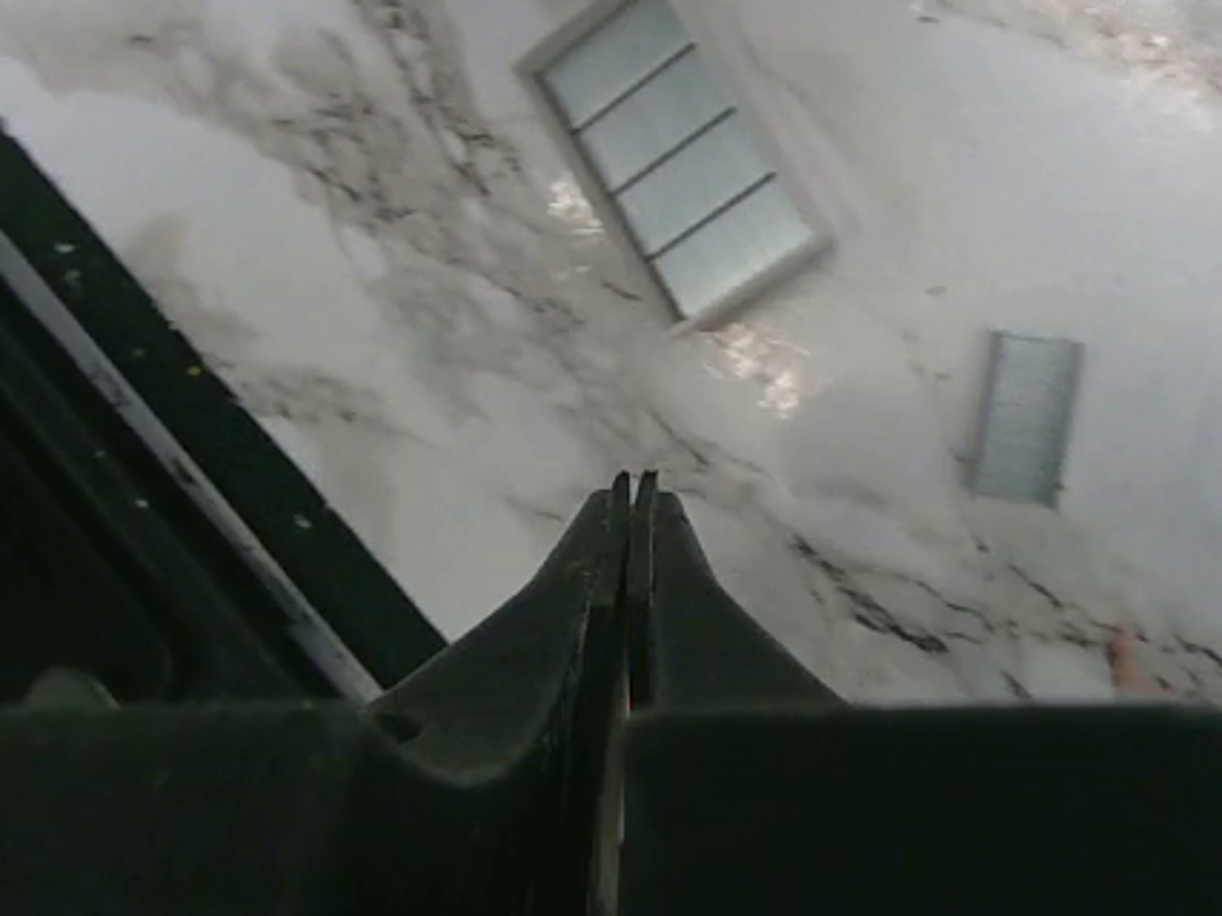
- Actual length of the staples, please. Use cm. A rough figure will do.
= 3
